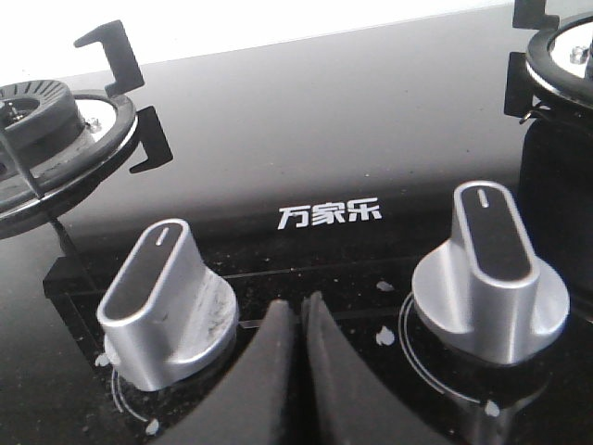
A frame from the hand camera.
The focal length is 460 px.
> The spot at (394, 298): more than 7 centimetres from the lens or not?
Yes
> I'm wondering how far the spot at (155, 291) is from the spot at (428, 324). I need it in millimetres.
Roughly 80 millimetres
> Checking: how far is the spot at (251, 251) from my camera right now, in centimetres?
Roughly 20 centimetres
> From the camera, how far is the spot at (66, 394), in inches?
Roughly 6 inches
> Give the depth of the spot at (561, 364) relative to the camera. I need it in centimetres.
Roughly 13 centimetres
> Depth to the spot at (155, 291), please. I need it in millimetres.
Roughly 127 millimetres
